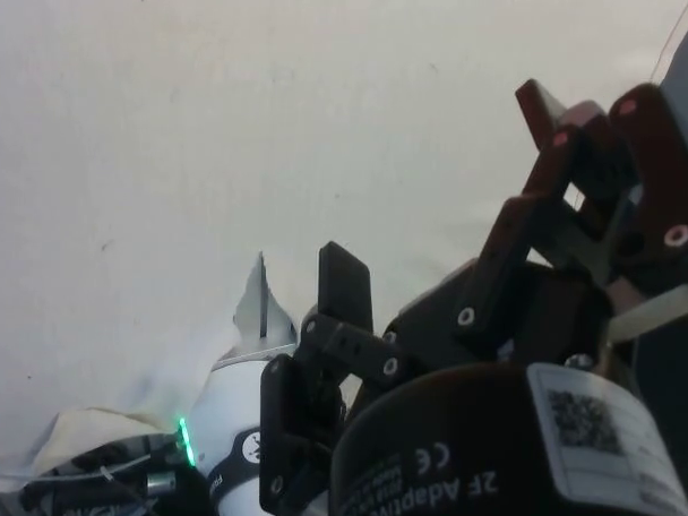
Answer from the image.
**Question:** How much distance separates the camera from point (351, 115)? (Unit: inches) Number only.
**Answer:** 24.7

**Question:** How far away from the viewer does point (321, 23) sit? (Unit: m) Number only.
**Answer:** 0.546

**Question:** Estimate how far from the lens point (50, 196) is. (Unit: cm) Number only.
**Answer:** 58.0

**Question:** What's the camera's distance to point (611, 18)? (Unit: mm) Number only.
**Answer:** 646

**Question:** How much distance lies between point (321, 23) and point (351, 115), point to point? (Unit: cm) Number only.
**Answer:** 10.1

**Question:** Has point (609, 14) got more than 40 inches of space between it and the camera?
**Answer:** No

